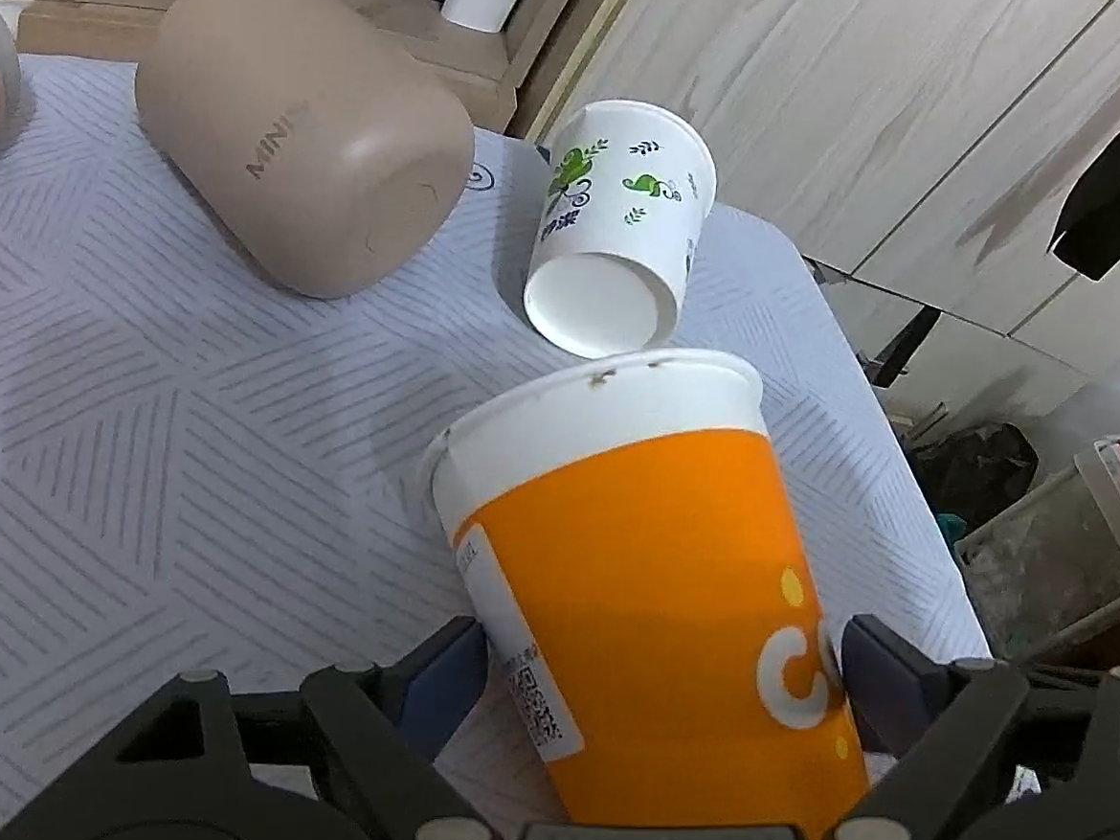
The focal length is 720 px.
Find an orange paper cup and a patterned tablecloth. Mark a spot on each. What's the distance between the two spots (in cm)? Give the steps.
Orange paper cup: at (649, 580), depth ≈ 12.5 cm
Patterned tablecloth: at (123, 445), depth ≈ 14.1 cm
Difference across the image ≈ 13.4 cm
Depth difference = 14.1 - 12.5 = 1.6 cm
Total distance = √(difference across the image² + depth difference²) = √(13.4² + 1.6²) = 13.5 cm
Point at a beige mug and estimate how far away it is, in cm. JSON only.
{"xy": [303, 129], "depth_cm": 14.8}
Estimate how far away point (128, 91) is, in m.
0.192
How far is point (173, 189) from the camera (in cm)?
18.5
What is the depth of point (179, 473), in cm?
14.7
